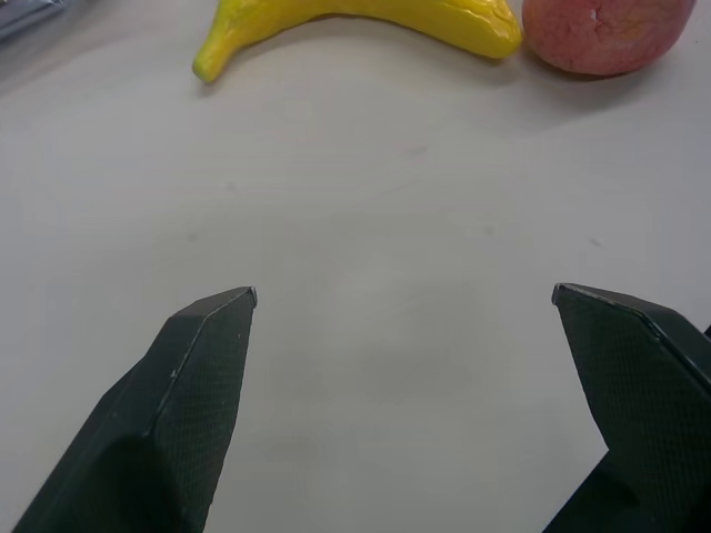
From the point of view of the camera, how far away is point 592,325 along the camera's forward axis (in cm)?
8.5

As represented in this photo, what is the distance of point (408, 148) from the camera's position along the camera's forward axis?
0.603ft

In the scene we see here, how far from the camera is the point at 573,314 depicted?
0.092 metres

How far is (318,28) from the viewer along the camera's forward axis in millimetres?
230

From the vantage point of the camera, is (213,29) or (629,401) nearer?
(629,401)

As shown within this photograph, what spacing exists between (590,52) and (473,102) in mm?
50

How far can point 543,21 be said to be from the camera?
0.184 m

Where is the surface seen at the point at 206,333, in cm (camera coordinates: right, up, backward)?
(-2.4, -1.1, -7.2)

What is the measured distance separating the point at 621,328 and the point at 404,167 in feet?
0.391

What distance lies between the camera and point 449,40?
0.698 ft

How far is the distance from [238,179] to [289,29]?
0.105 m

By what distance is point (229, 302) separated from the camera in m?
0.084

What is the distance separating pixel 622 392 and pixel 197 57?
0.236m

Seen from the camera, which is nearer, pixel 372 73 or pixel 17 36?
pixel 372 73

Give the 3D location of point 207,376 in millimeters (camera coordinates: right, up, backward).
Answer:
(-24, -18, -72)

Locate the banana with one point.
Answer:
[372, 4]

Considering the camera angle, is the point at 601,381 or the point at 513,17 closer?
the point at 601,381

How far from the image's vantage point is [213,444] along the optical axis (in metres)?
0.073
